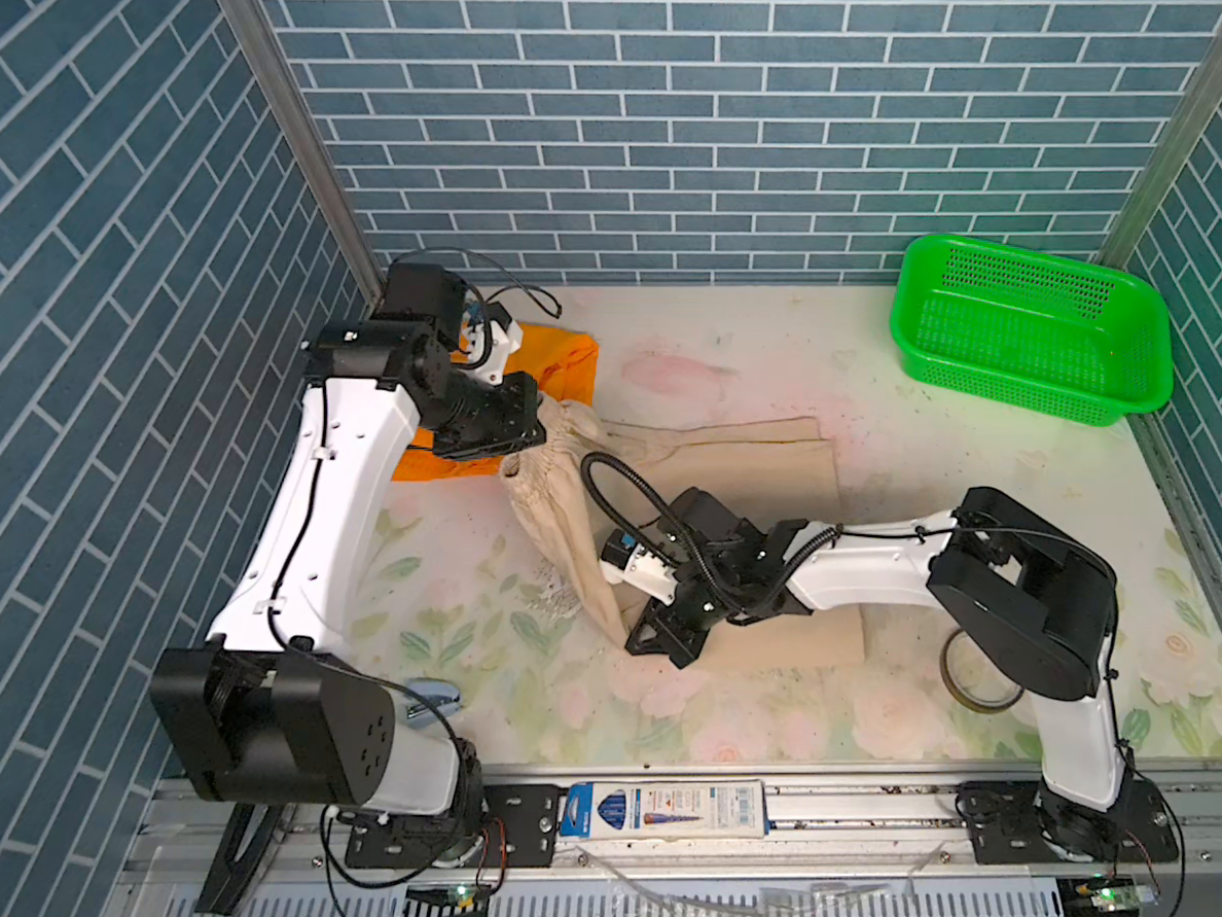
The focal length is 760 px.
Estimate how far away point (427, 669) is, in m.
0.856
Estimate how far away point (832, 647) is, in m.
0.853
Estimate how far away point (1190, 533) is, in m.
1.012
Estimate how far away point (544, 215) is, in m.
1.184
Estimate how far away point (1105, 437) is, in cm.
107.3
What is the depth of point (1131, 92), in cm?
102.2
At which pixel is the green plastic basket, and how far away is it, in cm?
(1054, 337), 118.0 cm
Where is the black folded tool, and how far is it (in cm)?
(229, 878), 70.4 cm
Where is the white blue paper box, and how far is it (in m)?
(589, 809), 0.753 m
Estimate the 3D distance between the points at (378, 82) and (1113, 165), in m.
1.043
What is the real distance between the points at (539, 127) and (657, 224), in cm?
23.6
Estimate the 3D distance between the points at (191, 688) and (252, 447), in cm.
63.2
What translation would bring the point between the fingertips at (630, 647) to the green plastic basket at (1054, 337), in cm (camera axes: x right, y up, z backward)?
62.8, 35.9, -32.4
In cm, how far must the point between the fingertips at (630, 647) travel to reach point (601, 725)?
8.3
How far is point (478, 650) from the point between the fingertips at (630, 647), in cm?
17.6
